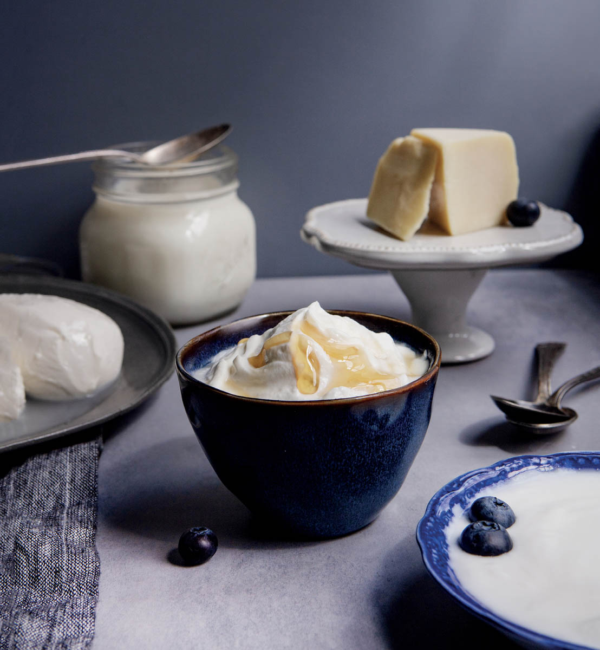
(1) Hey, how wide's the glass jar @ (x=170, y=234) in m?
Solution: 0.097 m.
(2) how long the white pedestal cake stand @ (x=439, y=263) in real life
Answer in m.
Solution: 0.139 m.
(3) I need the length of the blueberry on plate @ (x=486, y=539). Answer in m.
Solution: 0.017 m.
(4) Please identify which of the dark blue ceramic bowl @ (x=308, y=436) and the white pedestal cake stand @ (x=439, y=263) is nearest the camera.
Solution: The dark blue ceramic bowl.
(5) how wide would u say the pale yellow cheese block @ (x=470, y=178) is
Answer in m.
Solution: 0.043 m.
